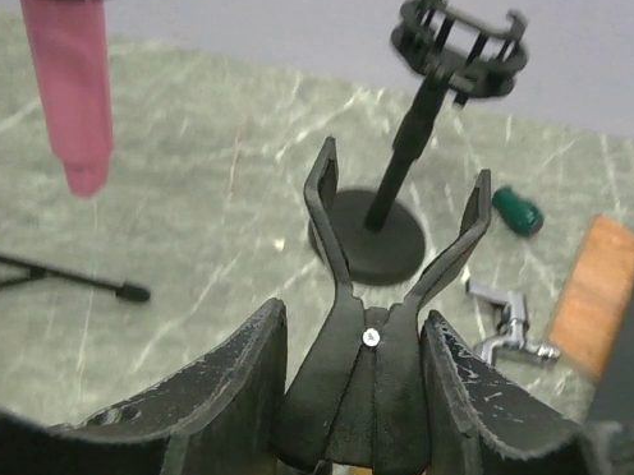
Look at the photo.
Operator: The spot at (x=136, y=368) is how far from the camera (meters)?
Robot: 0.392 m
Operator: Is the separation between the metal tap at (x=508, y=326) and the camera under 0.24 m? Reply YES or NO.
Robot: NO
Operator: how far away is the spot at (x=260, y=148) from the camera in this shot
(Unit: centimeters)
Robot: 56.3 cm
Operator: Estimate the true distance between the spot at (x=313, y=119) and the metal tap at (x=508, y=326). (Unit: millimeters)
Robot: 306 mm
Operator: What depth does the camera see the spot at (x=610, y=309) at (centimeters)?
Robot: 50.2 cm
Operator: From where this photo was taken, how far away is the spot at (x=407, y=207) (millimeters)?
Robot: 553 mm
